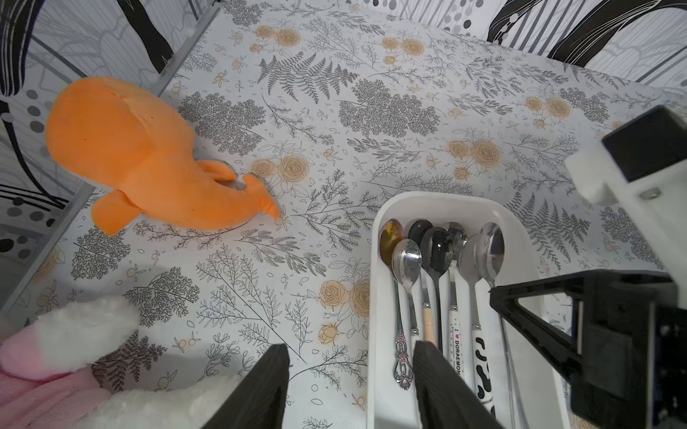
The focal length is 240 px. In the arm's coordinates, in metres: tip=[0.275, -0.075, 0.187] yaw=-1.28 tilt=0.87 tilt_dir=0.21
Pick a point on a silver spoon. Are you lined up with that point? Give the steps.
Silver spoon: at (406, 262)
Spot straight below the gripper: (332, 335)
Gap right in the picture ≈ 0.081 m
Gap up in the picture ≈ 0.070 m
Picture right, in the arm's axes = (cos(yaw), sin(yaw)) = (cos(-1.28), sin(-1.28)) = (0.287, -0.958)
Picture up, in the arm's axes = (-sin(yaw), cos(yaw)) = (0.958, 0.287)
Move = gap right × picture right + gap up × picture up = 0.081 × (0.287, -0.958) + 0.070 × (0.958, 0.287) = (0.090, -0.058) m
Goal = tip + move = (0.275, -0.075) + (0.090, -0.058) = (0.365, -0.133) m
Distance to move = √(0.090² + (-0.058)²) = 0.107 m
Lined up (within 0.02 m)? 0.107 ≥ 0.02, so no
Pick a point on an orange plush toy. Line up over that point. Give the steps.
Orange plush toy: at (120, 139)
Spot straight below the gripper: (332, 335)
Gap right in the picture ≈ -0.206 m
Gap up in the picture ≈ 0.163 m
Picture right, in the arm's axes = (cos(yaw), sin(yaw)) = (cos(-1.28), sin(-1.28)) = (0.287, -0.958)
Picture up, in the arm's axes = (-sin(yaw), cos(yaw)) = (0.958, 0.287)
Move = gap right × picture right + gap up × picture up = -0.206 × (0.287, -0.958) + 0.163 × (0.958, 0.287) = (0.097, 0.244) m
Goal = tip + move = (0.275, -0.075) + (0.097, 0.244) = (0.372, 0.169) m
Distance to move = √(0.097² + 0.244²) = 0.263 m
Lined up to begin with (within 0.02 m)? 0.263 ≥ 0.02, so no
